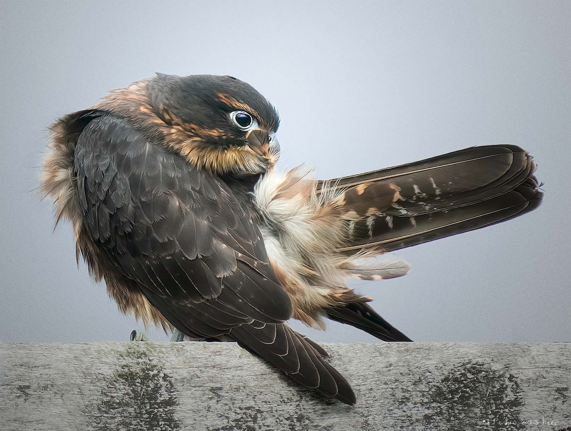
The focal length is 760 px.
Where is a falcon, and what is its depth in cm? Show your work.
Position in the image: (253, 217)
Edges: (41, 186), (534, 207)
Size in the image = √((534 − 41)² + (207 − 186)²) = 493 px
Actual size ≈ 25.5 cm
Distance = focal length × actual size ÷ size in the image = 760 × 25.5 ÷ 493 = 39.3 cm
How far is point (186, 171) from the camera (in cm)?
38.5
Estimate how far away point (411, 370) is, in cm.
32.9
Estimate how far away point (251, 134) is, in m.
0.398
